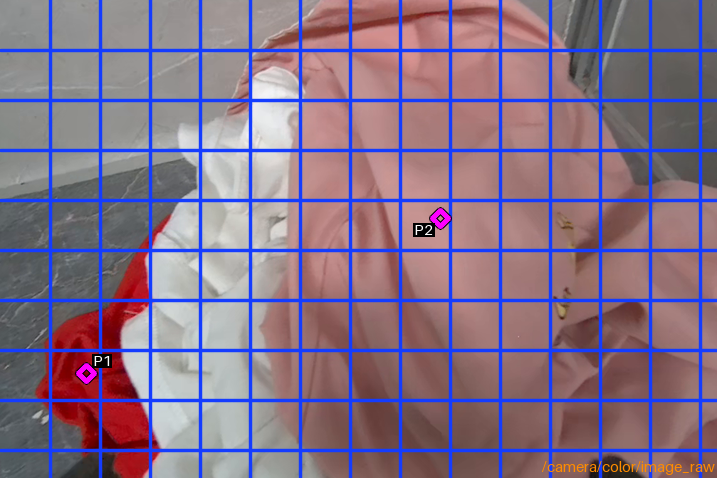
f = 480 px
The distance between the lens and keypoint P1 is 26 centimeters.
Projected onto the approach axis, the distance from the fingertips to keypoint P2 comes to 11 centimeters.
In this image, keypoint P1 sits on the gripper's left.
